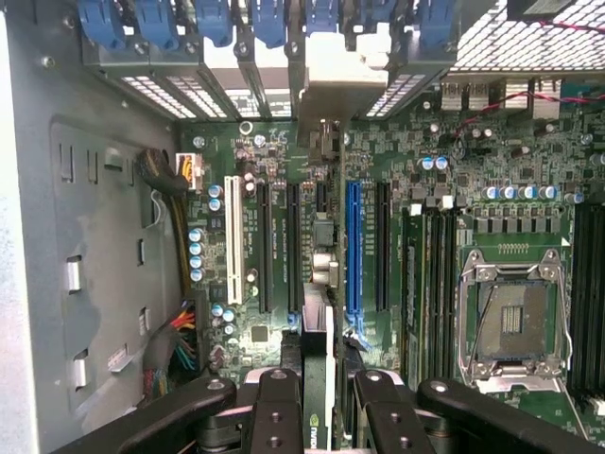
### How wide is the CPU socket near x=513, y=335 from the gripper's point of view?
3.1 inches

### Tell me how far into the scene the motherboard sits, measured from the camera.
10.3 inches

